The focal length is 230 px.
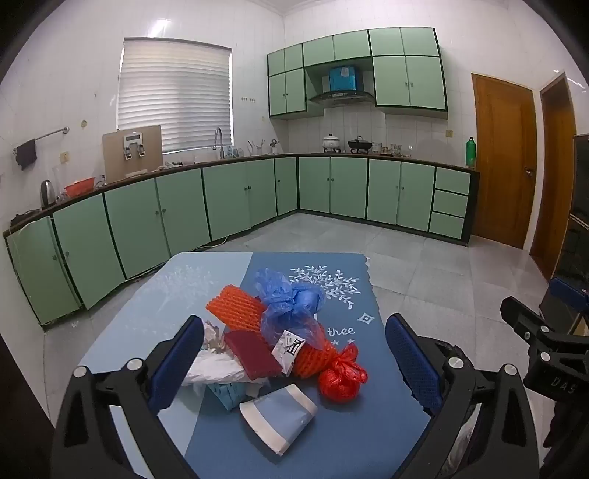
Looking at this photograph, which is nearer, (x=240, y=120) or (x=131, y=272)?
(x=131, y=272)

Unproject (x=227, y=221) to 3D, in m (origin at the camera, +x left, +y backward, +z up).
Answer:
(0.636, -2.064, 0.272)

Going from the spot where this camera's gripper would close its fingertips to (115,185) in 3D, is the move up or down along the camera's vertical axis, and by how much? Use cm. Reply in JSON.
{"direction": "up", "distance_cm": 48.6}

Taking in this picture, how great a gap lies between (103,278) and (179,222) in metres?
0.775

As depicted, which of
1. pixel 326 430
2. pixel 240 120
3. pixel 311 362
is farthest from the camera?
pixel 240 120

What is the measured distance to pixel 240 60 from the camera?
2.084 m

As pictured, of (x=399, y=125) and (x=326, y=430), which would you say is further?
(x=399, y=125)

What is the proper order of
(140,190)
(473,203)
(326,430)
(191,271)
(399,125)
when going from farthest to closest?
(399,125), (473,203), (140,190), (191,271), (326,430)

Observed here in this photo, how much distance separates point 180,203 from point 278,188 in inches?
47.31

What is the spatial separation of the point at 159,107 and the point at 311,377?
2.480 m

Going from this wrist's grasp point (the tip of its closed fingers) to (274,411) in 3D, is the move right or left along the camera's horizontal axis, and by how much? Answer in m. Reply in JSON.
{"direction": "left", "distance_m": 0.022}

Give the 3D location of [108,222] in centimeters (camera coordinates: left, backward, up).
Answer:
(129.7, -117.1, 19.8)

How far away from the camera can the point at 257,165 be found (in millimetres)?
2188

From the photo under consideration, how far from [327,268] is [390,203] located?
1.924m

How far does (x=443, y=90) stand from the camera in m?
1.428

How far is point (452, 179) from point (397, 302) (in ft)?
4.631

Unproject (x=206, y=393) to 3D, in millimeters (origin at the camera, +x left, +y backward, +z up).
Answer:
(125, -257, -203)

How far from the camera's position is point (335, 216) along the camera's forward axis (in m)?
2.664

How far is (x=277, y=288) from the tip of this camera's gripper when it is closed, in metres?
0.196

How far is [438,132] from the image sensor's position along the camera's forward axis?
195.2 cm

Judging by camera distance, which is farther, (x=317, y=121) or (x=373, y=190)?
(x=317, y=121)

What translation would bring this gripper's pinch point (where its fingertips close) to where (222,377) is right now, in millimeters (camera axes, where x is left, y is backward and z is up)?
(84, -93, -112)

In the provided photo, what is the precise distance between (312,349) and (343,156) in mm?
2400

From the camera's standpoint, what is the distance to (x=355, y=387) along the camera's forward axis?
0.789 ft

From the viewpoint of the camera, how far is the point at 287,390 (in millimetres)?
229

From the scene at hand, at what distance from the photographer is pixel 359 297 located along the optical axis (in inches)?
18.04

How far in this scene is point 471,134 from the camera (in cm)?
170.4
